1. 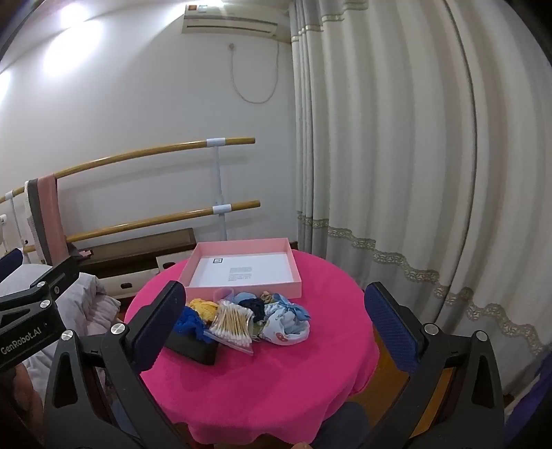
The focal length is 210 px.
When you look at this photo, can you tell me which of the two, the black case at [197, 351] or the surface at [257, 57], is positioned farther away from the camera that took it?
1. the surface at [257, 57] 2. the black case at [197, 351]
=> 1
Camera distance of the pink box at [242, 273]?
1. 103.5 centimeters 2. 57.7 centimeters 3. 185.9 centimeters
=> 2
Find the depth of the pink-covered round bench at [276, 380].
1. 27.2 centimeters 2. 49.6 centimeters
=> 1
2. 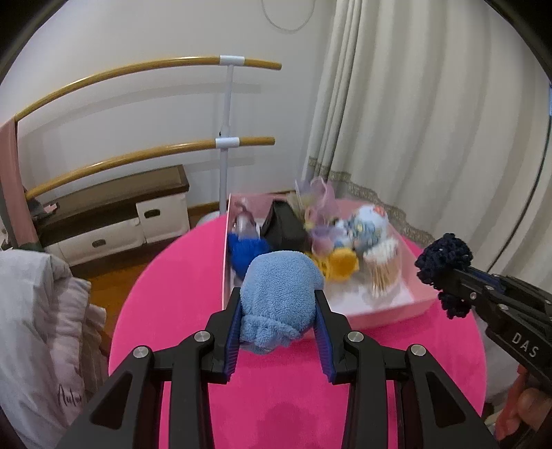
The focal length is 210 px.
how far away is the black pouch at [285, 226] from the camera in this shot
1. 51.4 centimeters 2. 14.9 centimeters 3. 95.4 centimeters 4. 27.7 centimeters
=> 4
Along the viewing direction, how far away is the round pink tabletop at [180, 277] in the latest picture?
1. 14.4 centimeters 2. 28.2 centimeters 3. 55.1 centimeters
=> 2
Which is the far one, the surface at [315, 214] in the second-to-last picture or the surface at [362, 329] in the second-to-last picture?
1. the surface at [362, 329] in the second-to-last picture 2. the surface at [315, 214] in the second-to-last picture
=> 2
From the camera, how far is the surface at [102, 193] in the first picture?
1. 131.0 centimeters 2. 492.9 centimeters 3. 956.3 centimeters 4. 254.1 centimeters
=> 1
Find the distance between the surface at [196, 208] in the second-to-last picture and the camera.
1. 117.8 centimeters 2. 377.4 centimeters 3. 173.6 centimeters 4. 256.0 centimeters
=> 3
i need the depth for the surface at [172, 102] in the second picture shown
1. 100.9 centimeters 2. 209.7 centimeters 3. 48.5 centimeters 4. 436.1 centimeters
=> 1
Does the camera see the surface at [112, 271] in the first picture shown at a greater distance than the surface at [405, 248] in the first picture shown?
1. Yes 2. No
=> 1
